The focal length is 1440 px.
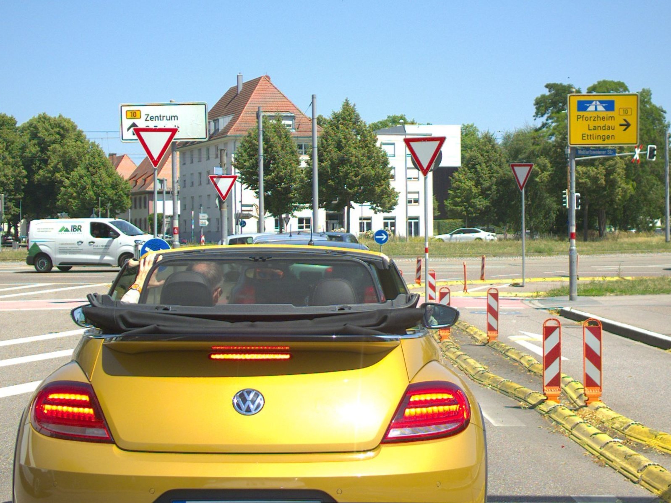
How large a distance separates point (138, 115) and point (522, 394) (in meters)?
18.6

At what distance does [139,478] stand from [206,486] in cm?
26

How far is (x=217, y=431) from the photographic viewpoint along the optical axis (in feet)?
16.2

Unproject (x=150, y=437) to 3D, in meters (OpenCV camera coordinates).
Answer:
(-0.64, 0.64, 4.97)

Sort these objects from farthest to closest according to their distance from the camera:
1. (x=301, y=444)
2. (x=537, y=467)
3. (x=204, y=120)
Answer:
(x=204, y=120) > (x=537, y=467) > (x=301, y=444)

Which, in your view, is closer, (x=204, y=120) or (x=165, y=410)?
(x=165, y=410)

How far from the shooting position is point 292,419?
497cm

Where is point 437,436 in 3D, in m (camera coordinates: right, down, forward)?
(0.36, 0.65, 5.12)

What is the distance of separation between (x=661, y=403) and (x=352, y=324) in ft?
25.9

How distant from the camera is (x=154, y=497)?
4791mm

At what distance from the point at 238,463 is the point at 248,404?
0.75 ft

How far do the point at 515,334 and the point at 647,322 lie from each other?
2.37 metres

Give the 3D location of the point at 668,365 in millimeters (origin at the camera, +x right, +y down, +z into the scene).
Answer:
(3877, 1319, 16764)

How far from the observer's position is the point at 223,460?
16.0 feet

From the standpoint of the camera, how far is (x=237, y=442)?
4942 millimetres

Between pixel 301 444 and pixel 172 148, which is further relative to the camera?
pixel 172 148

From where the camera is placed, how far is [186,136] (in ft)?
85.8

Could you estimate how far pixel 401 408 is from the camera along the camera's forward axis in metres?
5.08

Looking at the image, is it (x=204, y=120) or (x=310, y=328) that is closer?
(x=310, y=328)

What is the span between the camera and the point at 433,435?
510 cm

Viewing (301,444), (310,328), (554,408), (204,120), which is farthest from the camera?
(204,120)

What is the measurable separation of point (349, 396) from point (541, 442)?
5.70 metres

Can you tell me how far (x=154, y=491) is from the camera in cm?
484
